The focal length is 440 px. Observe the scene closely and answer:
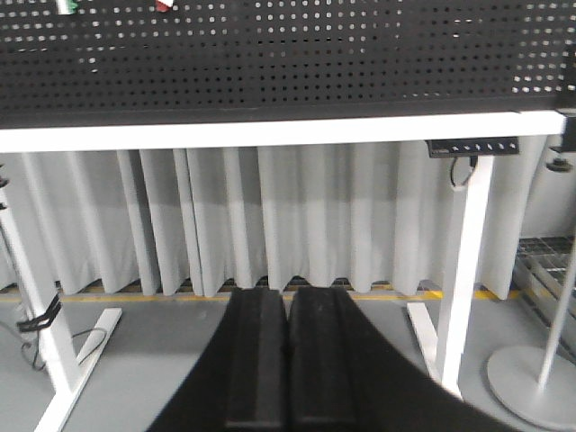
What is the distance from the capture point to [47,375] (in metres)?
1.373

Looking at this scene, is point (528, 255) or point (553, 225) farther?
point (553, 225)

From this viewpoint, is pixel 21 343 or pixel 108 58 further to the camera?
pixel 21 343

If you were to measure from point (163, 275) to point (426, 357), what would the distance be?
935 mm

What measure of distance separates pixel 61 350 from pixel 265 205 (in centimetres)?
72.2

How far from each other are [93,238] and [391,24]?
132.6 cm

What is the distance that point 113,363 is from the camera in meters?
1.421

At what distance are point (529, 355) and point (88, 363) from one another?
1334 millimetres

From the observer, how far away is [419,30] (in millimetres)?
627

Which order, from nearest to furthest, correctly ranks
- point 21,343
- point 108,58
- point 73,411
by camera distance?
point 108,58 < point 73,411 < point 21,343

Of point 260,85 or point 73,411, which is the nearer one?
point 260,85

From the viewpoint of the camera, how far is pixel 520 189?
145.6cm

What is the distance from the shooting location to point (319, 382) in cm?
7.6

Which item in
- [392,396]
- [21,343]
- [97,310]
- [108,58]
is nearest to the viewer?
[392,396]

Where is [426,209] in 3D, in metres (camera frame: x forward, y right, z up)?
(1.521, 0.468, -0.022)

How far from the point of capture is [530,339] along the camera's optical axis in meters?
1.459

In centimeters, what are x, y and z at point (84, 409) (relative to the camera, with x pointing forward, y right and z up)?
(126.8, -57.0, -58.1)

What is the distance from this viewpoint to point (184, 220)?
153.2cm

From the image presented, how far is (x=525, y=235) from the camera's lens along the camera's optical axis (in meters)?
1.740

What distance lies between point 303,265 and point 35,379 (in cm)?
92.2

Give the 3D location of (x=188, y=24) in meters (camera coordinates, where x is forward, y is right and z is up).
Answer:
(0.624, -0.137, 0.247)

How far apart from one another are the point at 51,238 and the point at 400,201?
122.7cm

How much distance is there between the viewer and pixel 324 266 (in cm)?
161.8
